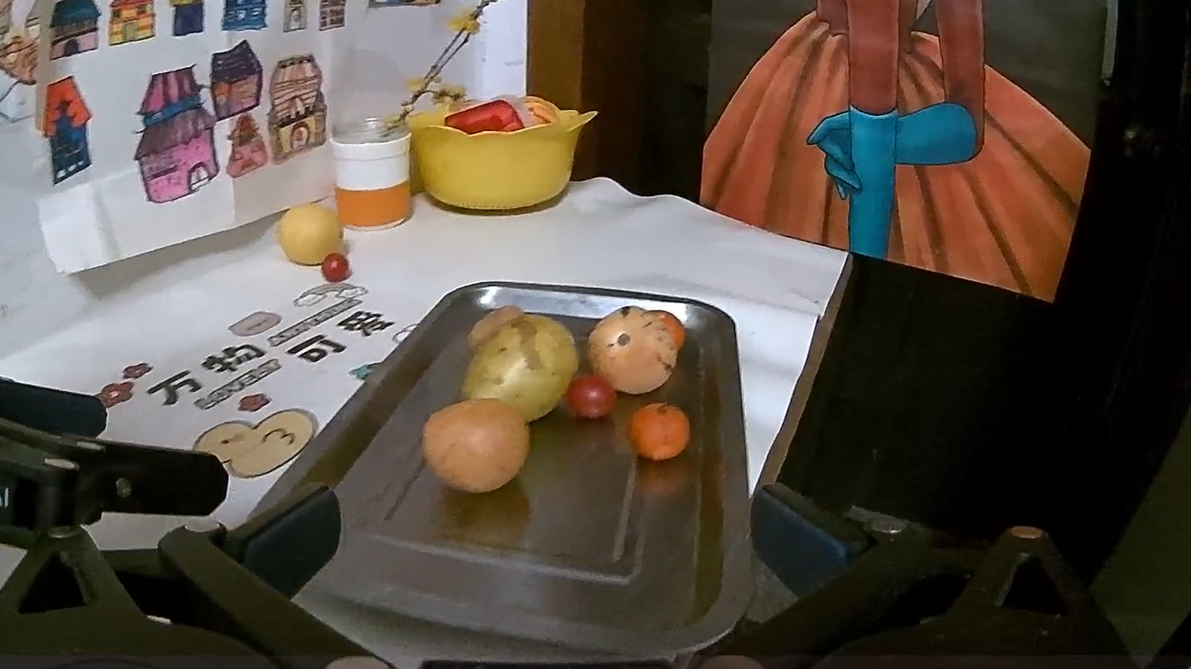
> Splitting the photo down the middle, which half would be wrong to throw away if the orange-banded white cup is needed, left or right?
left
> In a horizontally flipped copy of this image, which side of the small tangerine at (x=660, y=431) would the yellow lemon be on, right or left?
right
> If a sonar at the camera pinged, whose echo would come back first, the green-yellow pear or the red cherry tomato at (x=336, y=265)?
the green-yellow pear
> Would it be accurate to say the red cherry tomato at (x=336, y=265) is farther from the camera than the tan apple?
yes
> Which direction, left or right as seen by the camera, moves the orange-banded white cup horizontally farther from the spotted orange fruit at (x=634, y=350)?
left
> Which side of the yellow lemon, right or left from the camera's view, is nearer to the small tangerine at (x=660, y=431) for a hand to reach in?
right
